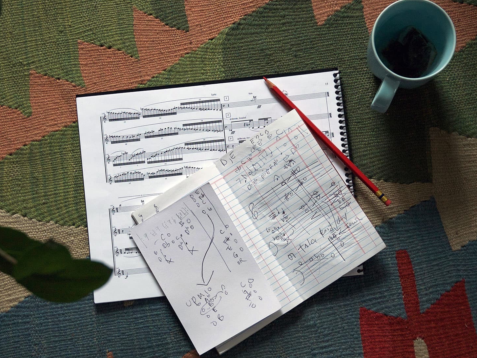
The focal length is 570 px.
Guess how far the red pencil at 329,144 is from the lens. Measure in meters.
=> It's about 0.599 m away.
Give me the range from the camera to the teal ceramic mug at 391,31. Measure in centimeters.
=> The depth is 59.1 cm.
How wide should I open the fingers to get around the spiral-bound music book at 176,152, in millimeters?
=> The spiral-bound music book at 176,152: about 295 mm.
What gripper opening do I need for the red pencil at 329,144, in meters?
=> Probably around 0.006 m.
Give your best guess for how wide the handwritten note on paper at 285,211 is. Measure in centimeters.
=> roughly 22.1 cm
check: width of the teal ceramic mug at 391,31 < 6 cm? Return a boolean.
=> false
